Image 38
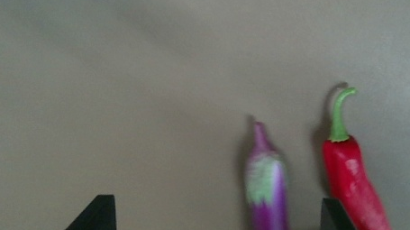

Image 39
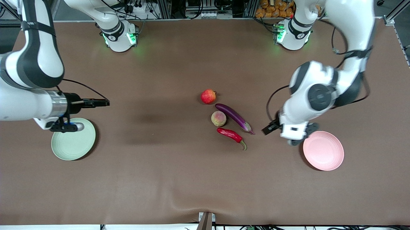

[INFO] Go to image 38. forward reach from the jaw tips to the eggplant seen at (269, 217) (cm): 15.8
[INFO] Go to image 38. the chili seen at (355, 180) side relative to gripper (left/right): right
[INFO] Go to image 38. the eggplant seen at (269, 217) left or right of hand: right
